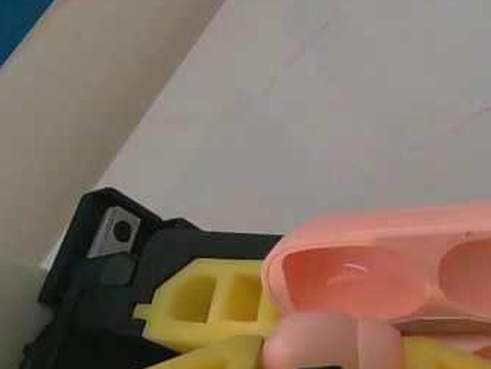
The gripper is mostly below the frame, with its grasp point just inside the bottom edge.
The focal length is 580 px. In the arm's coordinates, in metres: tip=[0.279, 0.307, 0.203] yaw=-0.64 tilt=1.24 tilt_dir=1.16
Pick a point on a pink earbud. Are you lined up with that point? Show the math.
Pink earbud: pixel (332, 360)
Going straight down, the gripper lands at: (334, 367)
Gap right in the image ≈ 0.009 m
Gap up in the image ≈ -0.005 m
Image right, in the arm's axes = (cos(yaw), sin(yaw)) = (cos(-0.64), sin(-0.64)) = (0.802, -0.597)
Image up, in the arm's axes = (-sin(yaw), cos(yaw)) = (0.597, 0.802)
Move = gap right · image right + gap up · image up = 0.009 · (0.802, -0.597) + (-0.005) · (0.597, 0.802) = (0.004, -0.009) m
New position = tip + move = (0.279, 0.307) + (0.004, -0.009) = (0.283, 0.298) m
Distance to move = √(0.004² + (-0.009)²) = 0.010 m
Lined up (within 0.02 m)? 0.010 < 0.02, so yes
